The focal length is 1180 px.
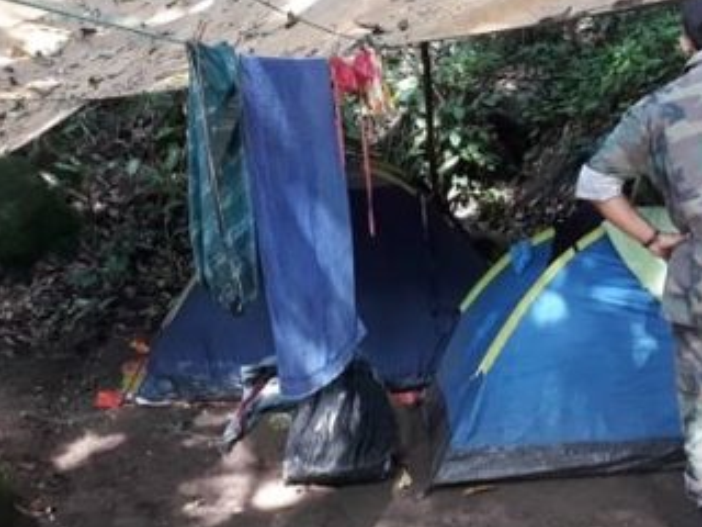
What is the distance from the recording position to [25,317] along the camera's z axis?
6601 mm

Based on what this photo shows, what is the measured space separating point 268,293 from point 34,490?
1.64m

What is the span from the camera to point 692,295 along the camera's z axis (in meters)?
3.05

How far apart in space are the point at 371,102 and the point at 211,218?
72cm

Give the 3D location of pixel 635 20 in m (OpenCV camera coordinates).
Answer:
(1.90, -1.62, 7.76)

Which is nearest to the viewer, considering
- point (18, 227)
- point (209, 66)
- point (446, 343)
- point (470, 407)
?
point (209, 66)

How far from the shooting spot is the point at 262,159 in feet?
11.0

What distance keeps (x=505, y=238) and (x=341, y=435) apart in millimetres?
2674

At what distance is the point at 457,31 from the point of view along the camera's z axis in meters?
3.52

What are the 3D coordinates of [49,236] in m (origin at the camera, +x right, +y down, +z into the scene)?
(-1.79, -0.17, 7.20)

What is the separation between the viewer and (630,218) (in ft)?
10.3

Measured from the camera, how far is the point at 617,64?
7.23 metres

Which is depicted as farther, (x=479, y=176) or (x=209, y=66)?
(x=479, y=176)

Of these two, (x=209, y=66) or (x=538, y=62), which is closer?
(x=209, y=66)

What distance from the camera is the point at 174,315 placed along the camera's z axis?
5365 mm

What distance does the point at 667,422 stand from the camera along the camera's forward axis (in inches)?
154

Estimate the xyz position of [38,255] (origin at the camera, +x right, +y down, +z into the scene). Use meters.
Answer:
(-1.85, -0.05, 7.17)

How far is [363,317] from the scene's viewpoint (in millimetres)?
5089

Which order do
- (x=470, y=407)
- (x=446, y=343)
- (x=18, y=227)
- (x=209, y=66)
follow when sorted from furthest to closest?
(x=18, y=227) > (x=446, y=343) > (x=470, y=407) > (x=209, y=66)

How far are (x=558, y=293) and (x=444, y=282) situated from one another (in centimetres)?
124

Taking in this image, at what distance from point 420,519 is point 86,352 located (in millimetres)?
2710

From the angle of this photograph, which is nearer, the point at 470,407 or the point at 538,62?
the point at 470,407

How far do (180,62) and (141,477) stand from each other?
1.63 meters
